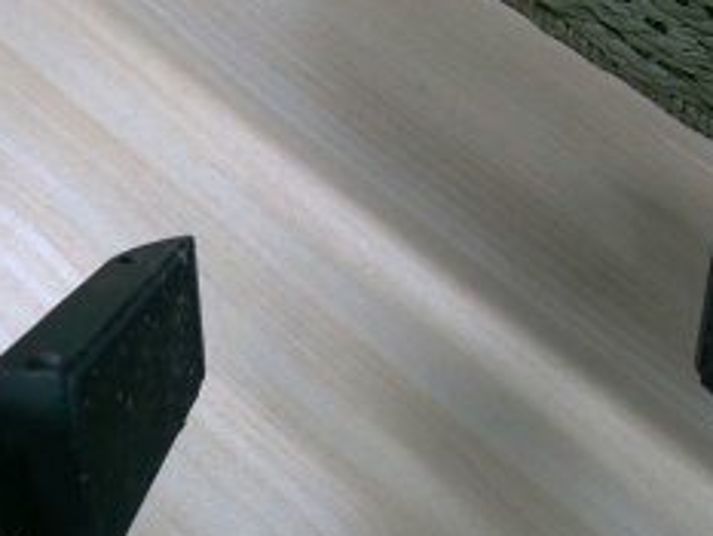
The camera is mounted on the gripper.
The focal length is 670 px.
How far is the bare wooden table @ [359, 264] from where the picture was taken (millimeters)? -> 148
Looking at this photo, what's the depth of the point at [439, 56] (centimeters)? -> 15.5
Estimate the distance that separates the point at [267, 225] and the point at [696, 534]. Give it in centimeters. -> 11.0
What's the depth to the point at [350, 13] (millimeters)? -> 159
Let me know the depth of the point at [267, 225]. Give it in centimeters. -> 15.2
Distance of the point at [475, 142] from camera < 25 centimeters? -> Yes
